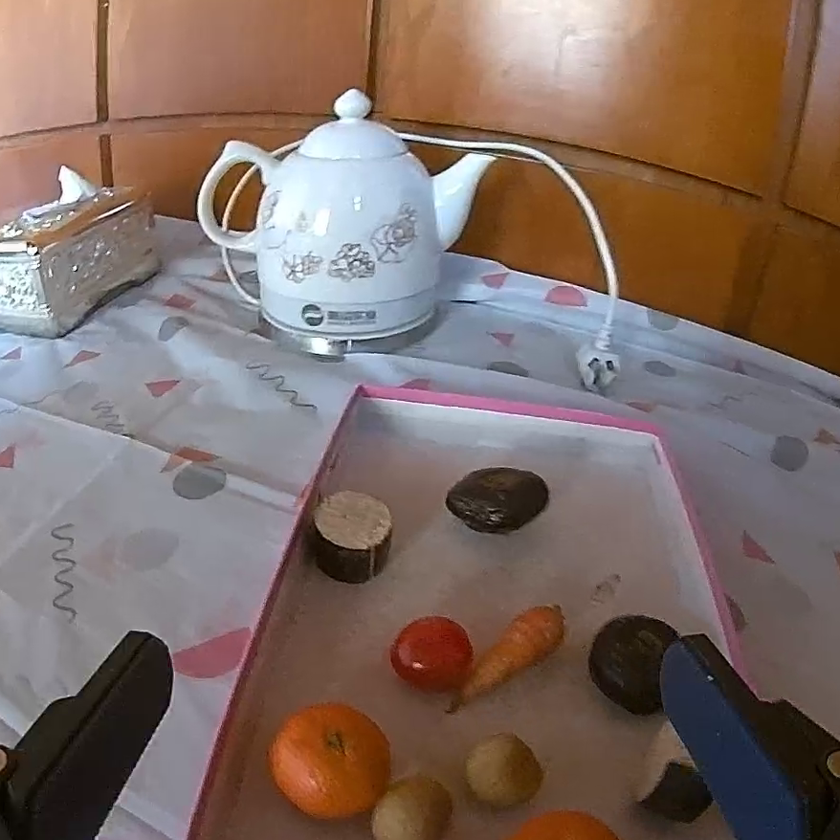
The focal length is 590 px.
Operator: Would you say the tomato @ column 432, row 652 is farther from the viewer than the white kettle, or closer to the viewer?
Robot: closer
Operator: Is the carrot to the right of the white kettle or to the left of it, in the image?
Robot: right
Operator: Which direction, right or left, would a robot push the dark oval fruit @ column 492, row 501 to get it to the white kettle?
Robot: left
Operator: which direction in depth does the carrot travel to get to the white kettle: farther from the camera or closer to it?
Robot: farther
Operator: For moving the tomato @ column 432, row 652 to the white kettle, state the direction in the image: up or down.
Robot: up
Operator: The direction from the white kettle to the carrot in the image: down or up?
Robot: down
Operator: if the fingers only open to 1.8 cm, is the tomato @ column 432, row 652 narrow enough for them? (yes/no)
Robot: no
